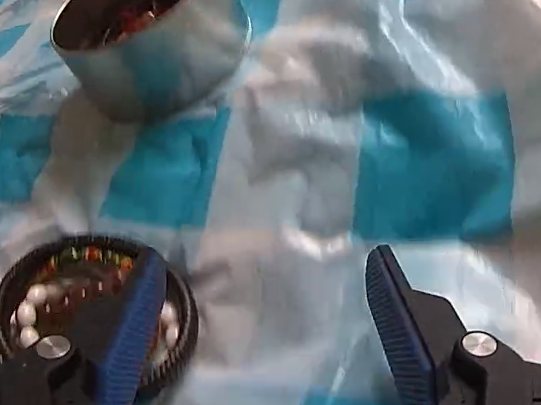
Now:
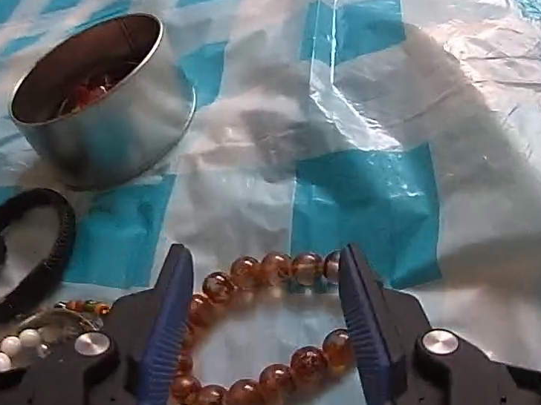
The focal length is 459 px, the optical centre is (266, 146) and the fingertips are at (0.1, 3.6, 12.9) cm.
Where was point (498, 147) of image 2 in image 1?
out of view
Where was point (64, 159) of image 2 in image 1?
[108, 88]
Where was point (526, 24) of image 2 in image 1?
out of view
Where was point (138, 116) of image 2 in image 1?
[190, 43]
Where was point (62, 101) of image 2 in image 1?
[106, 28]
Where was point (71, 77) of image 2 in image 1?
[117, 3]
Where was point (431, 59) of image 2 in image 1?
[508, 1]
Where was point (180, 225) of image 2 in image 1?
[238, 162]
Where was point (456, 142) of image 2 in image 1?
[534, 92]
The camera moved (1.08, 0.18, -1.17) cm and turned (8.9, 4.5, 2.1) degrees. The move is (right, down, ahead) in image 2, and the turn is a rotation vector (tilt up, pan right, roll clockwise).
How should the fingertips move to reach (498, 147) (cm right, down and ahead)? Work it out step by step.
Match in image 1: out of view, so can't triangulate
Depth ~ 14.2 cm
Right of the camera ~ 7.9 cm
Down from the camera ~ 0.0 cm
From the fingertips = (right, down, depth) - fingertips = (7.9, 0.0, 14.2) - (0.1, 3.6, 12.9) = (7.8, -3.6, 1.3) cm
If I closed now, would that point be between the fingertips? no
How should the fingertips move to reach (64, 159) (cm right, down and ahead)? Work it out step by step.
Match in image 1: (108, 88)
Lens distortion: too large to triangulate
Depth ~ 21.8 cm
Right of the camera ~ -10.3 cm
Down from the camera ~ 0.7 cm
From the fingertips = (right, down, depth) - fingertips = (-10.3, 0.7, 21.8) - (0.1, 3.6, 12.9) = (-10.4, -2.9, 8.9) cm
If I closed now, would that point be between the fingertips? no
